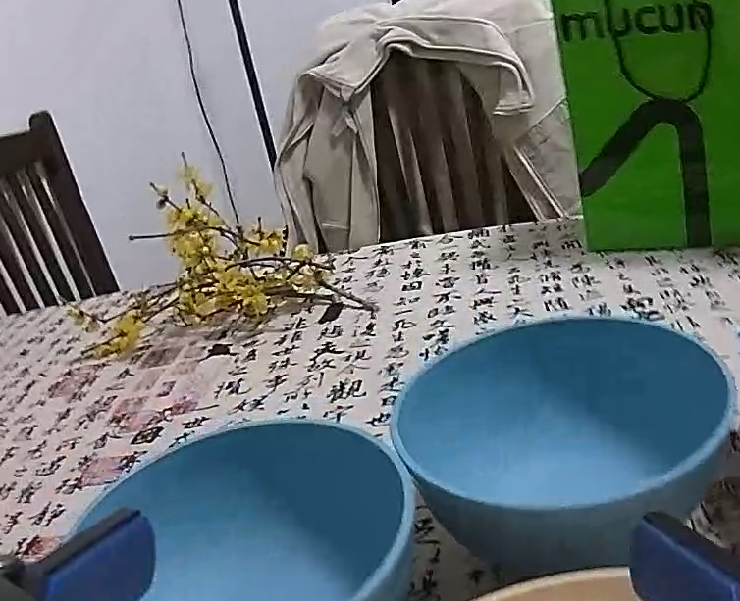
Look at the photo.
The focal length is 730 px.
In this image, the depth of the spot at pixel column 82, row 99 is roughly 149.0 cm.
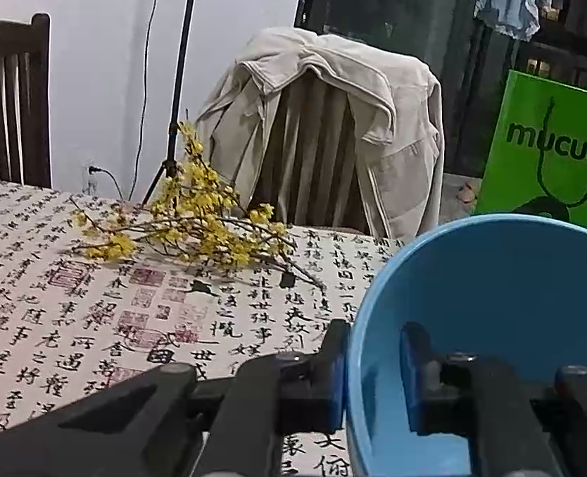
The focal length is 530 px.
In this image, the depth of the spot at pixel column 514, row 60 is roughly 269.2 cm.
